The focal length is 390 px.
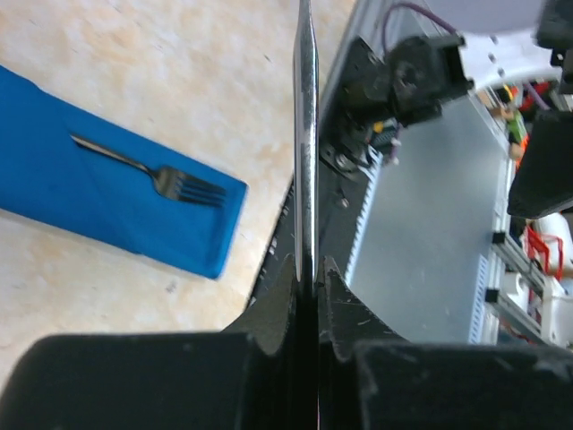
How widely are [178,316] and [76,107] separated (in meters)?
0.182

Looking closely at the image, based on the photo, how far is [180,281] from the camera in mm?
341

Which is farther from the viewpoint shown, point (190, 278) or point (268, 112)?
point (268, 112)

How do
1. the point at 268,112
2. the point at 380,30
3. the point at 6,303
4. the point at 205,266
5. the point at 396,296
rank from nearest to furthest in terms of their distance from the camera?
the point at 6,303
the point at 205,266
the point at 268,112
the point at 396,296
the point at 380,30

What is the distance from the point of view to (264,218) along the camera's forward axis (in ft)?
1.329

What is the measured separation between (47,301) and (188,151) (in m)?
0.161

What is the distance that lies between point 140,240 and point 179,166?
0.074 metres

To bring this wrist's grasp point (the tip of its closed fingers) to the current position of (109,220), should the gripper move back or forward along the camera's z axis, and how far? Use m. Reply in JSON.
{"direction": "forward", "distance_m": 0.137}

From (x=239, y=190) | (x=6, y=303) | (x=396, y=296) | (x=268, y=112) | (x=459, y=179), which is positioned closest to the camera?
(x=6, y=303)

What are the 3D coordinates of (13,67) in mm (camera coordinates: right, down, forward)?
(-187, -101, 276)

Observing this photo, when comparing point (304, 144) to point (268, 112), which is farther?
point (268, 112)

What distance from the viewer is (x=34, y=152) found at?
259 mm

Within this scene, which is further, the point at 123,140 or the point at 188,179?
the point at 188,179

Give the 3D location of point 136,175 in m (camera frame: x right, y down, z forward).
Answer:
(-0.118, -0.031, 0.312)

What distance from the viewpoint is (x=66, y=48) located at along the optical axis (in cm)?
29.8

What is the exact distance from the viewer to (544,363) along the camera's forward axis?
0.031 meters

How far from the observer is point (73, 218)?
27.5 centimetres

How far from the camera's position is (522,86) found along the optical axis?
959 millimetres

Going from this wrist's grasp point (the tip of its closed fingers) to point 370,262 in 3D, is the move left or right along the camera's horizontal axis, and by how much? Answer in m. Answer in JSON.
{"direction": "right", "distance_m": 0.101}

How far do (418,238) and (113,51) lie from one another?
1.533 ft

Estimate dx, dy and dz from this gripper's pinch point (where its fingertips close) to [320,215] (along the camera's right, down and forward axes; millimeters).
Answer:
(32, -19, 305)

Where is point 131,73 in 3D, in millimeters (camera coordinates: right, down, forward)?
(-129, -118, 328)

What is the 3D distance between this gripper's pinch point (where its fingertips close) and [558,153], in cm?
12.7

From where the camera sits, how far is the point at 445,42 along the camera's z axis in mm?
390

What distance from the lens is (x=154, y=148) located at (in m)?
0.327

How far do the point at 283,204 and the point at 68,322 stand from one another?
0.225 metres

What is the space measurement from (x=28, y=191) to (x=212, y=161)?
15.4cm
